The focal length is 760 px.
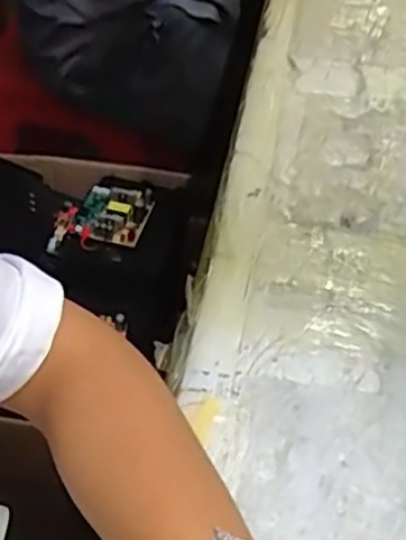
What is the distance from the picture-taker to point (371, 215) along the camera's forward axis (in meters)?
0.535

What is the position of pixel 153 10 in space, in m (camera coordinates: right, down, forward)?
(-0.068, -0.330, 1.034)

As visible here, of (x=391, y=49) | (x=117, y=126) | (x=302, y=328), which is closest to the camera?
(x=302, y=328)

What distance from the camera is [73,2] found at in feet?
3.333

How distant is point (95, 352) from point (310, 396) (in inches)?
4.97

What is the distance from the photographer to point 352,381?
0.438 meters

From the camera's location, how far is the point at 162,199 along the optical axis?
1.074m

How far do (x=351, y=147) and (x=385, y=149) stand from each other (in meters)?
0.024

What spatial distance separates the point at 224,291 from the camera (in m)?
0.479

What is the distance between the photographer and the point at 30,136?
4.113 feet

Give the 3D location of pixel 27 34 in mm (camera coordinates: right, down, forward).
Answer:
(-248, -327, 1101)

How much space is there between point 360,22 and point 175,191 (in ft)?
1.414

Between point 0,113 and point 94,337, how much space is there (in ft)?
2.906

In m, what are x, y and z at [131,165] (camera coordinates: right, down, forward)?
(-0.106, -0.150, 1.136)

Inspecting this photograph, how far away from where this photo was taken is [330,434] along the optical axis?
411 millimetres

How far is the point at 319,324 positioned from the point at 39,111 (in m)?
0.866

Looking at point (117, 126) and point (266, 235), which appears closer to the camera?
point (266, 235)

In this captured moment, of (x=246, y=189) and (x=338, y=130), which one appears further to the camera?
(x=338, y=130)

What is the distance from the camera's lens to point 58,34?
106.5cm

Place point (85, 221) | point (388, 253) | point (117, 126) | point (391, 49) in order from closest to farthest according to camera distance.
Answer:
point (388, 253) → point (391, 49) → point (85, 221) → point (117, 126)

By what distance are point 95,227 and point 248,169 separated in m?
0.486

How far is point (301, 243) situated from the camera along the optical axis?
51.1 cm

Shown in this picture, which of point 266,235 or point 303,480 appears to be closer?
point 303,480
